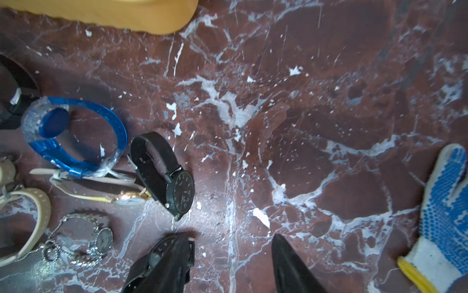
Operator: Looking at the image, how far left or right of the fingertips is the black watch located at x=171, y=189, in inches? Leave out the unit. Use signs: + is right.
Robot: -2.2
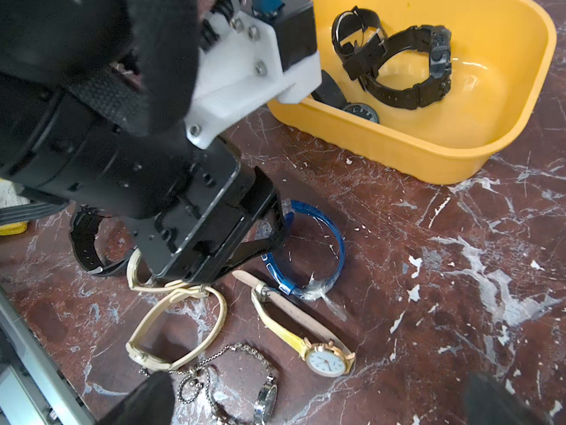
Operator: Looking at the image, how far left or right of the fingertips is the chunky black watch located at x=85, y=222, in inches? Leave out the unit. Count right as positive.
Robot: -8.5
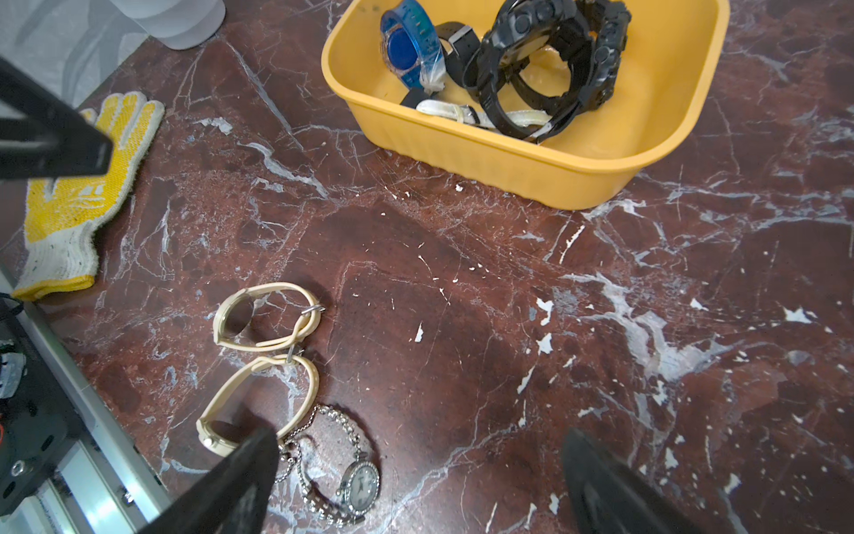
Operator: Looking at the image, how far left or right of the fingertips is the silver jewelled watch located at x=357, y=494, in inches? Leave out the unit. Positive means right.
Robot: -1.5
